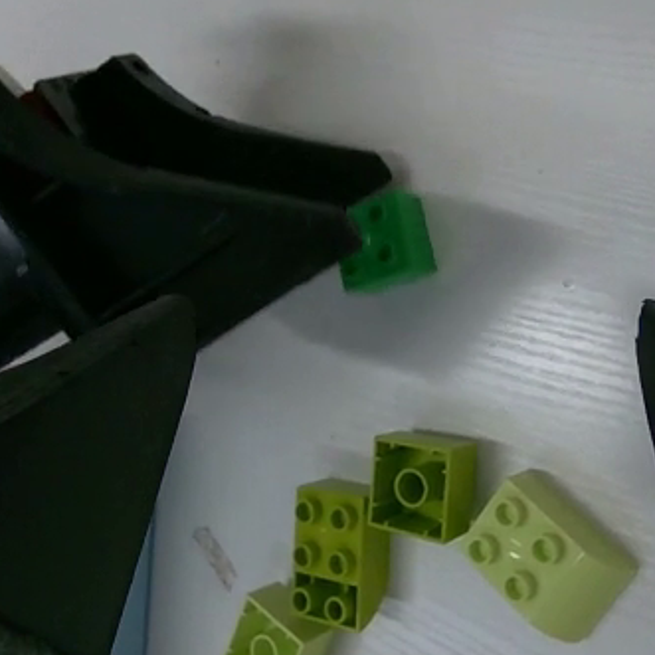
To reach the horizontal middle of the picture, the green lego at <533, 543> must slide left.
If the yellow-green lego at <278, 648> were picked up and set down at the green lego at <533, 543>, it would have traveled across the image to the right.
The green lego at <533, 543> is the target; the vertical direction the yellow-green lego at <278, 648> needs to travel in the image is up.
